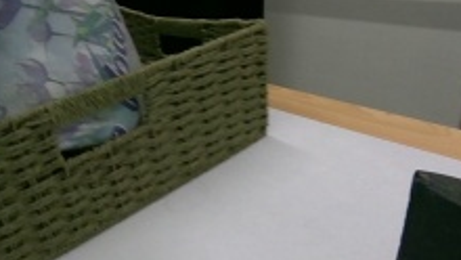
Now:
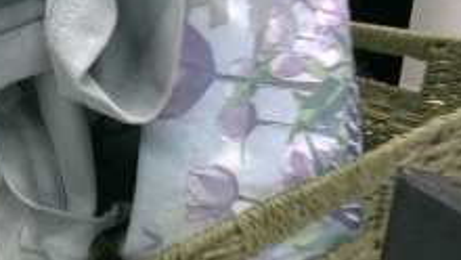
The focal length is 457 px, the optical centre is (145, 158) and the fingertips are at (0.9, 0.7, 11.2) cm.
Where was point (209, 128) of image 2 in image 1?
[23, 35]
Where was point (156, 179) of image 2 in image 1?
out of view
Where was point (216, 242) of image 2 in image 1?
[34, 116]
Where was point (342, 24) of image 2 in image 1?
out of view
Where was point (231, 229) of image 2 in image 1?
[42, 109]
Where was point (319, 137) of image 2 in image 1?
[94, 46]
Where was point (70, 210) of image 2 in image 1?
out of view
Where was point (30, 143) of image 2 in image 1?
out of view
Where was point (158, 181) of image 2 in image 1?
out of view
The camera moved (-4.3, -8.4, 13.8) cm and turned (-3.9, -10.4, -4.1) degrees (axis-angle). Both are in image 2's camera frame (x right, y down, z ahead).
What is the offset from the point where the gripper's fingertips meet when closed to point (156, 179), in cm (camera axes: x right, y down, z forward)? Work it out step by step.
Match in image 1: out of view, so can't triangulate
Estimated depth ≈ 18.4 cm
Right of the camera = (x - centre x) * depth / focal length = (156 - 145) * 18.4 / 457 = 0.4 cm
Down from the camera = (y - centre y) * depth / focal length = (179 - 158) * 18.4 / 457 = 0.8 cm
Offset = (right, down, depth) - fingertips = (0.4, 0.8, 18.4) - (0.9, 0.7, 11.2) = (-0.5, 0.1, 7.2) cm
Would the fingertips close on that exact spot? no
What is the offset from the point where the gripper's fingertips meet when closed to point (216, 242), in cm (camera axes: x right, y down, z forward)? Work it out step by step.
Match in image 1: (34, 116)
Lens distortion: small
With the camera's turn undone = (34, 116) rotated by (3.9, 10.4, 4.1) degrees = (123, 81)
Disparity in y = 81 - 242 = -161 px
Pixels from centre = 81 - 158 = -77 px
Depth = (focal length * move down - pixels from centre * move ahead) / disparity = (457 * (-8.4) - (-77) * 13.8) / (-161) = (-3838.8 - (-1062.6)) / (-161) = -2776.2 / (-161) = 17.2 cm
Right of the camera = (x - centre x) * depth / focal length = (216 - 145) * 17.2 / 457 = 2.7 cm
Down from the camera = (y - centre y) * depth / focal length = (242 - 158) * 17.2 / 457 = 3.2 cm
Offset = (right, down, depth) - fingertips = (2.7, 3.2, 17.2) - (0.9, 0.7, 11.2) = (1.8, 2.5, 6.0) cm
Would the fingertips close on that exact spot? no
